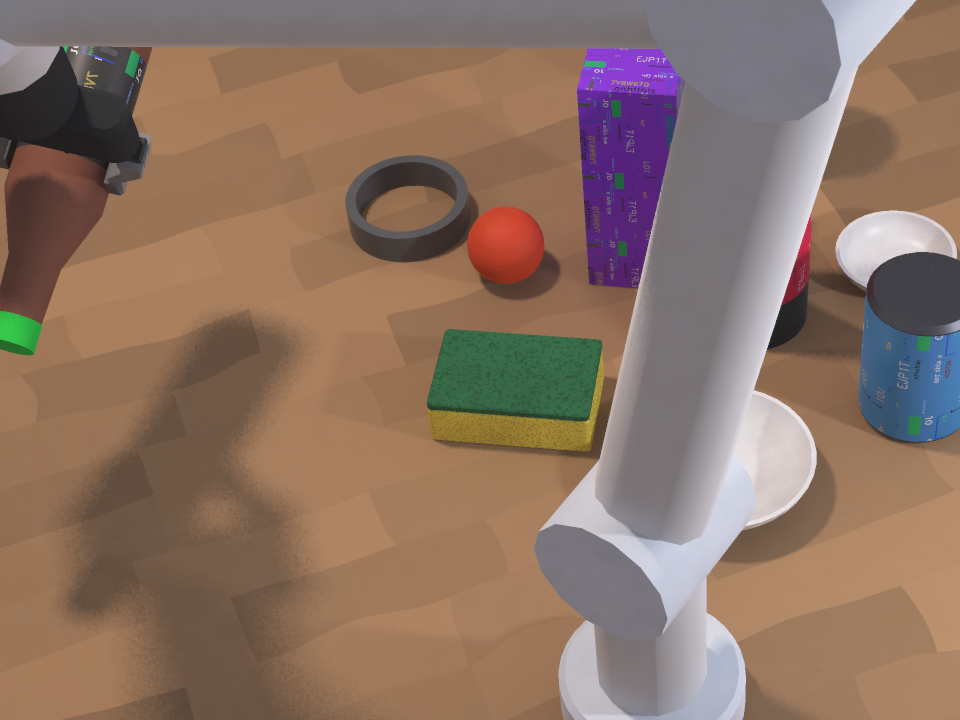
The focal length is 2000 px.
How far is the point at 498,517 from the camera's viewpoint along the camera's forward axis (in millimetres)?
1305

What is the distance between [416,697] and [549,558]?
0.639 feet

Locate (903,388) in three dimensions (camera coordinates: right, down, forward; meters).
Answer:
(0.270, 0.018, 1.279)

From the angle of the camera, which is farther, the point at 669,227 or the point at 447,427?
the point at 447,427

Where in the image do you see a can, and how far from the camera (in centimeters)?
[912, 348], 125.0 centimeters

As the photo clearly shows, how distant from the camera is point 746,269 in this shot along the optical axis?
2.785ft

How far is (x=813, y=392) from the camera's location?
135.5 cm

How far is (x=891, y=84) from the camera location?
1.566m

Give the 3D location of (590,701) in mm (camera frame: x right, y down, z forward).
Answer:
(64, 198, 1162)

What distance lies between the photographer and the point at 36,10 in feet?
2.946

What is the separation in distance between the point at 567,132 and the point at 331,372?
0.296 m

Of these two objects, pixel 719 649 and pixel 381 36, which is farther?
pixel 719 649

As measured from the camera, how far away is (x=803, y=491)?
126.2 centimetres

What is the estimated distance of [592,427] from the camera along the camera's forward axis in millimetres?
1334

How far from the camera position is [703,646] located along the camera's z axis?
3.733 feet

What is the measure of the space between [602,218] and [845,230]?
0.588 ft

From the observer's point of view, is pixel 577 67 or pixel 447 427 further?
pixel 577 67

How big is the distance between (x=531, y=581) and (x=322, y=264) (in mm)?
335
